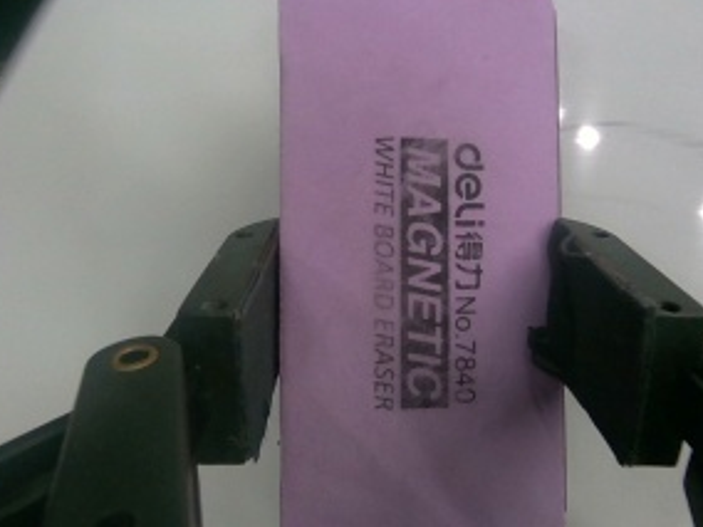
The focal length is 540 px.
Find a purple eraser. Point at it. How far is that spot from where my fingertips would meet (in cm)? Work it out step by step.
Where the fingertips would meet: pixel (410, 261), depth ≈ 11.2 cm
Purple eraser: pixel (424, 439), depth ≈ 8.7 cm
Forward = object depth − fingertip depth = 8.7 − 11.2 = -2.5 cm
Right of the fingertips ≈ 0.0 cm
Down from the fingertips ≈ 2.7 cm
Straight-line distance = √(forward² + right² + down²) = √((-2.5)² + 0.0² + 2.7²) = 3.7 cm
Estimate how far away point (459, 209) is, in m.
0.088
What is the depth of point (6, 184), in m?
0.305
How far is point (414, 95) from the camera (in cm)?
8.7
